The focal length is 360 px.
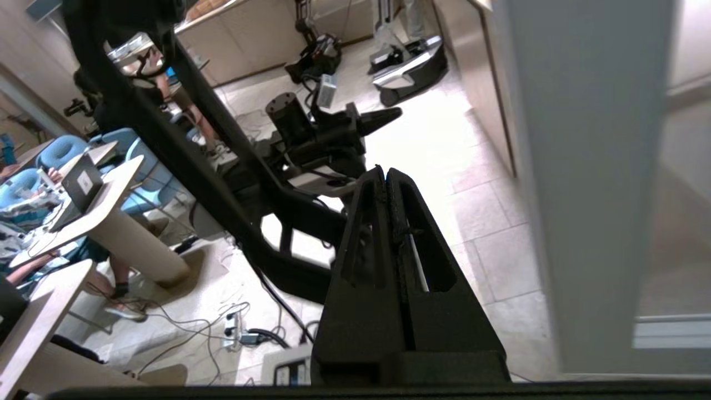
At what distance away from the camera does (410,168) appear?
238.1cm

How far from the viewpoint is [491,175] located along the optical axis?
1.971 metres

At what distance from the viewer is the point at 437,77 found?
299.1cm

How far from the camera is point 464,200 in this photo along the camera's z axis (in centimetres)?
194.4
